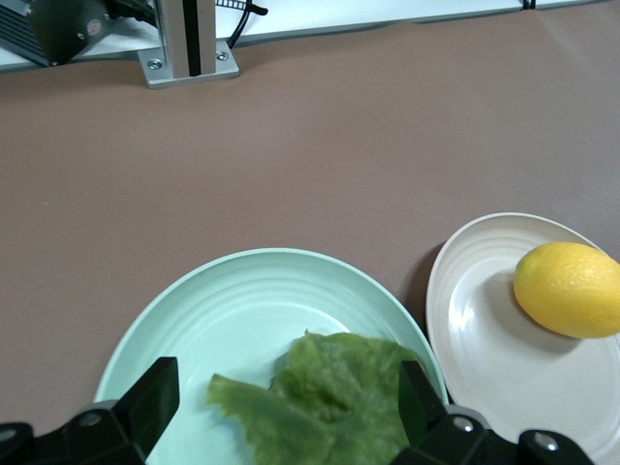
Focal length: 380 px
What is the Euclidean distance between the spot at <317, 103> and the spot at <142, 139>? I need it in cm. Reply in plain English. Approximately 15.7 centimeters.
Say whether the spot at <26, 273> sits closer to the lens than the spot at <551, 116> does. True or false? true
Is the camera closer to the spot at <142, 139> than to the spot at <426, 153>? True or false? true
